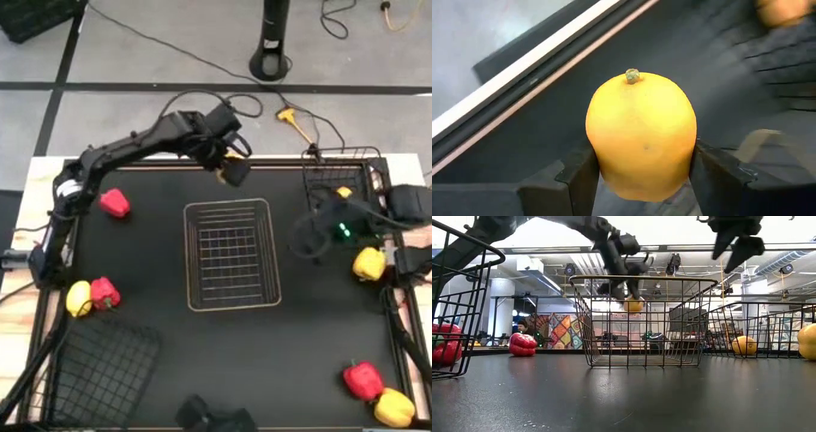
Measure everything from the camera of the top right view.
How far into the scene is the lemon seen at (641, 137), counting from the camera, in cm? No need to be exact.
Answer: 8 cm
Find the true width of the lemon seen at (641, 137). [cm] No need to be exact.
Answer: 5 cm
